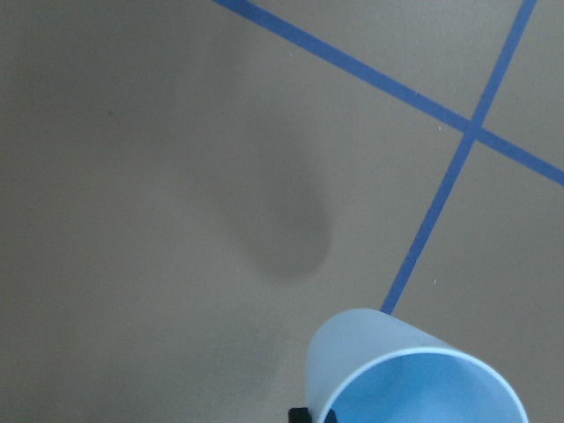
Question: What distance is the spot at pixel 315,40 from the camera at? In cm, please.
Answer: Roughly 26.4 cm.

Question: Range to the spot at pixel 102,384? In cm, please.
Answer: Roughly 27.4 cm.

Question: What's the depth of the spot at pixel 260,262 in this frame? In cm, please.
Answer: Roughly 28.1 cm.

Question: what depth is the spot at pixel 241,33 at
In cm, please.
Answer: Roughly 25.5 cm.

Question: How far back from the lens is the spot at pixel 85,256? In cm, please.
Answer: Roughly 25.9 cm.

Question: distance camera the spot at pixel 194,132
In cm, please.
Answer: Roughly 25.9 cm.

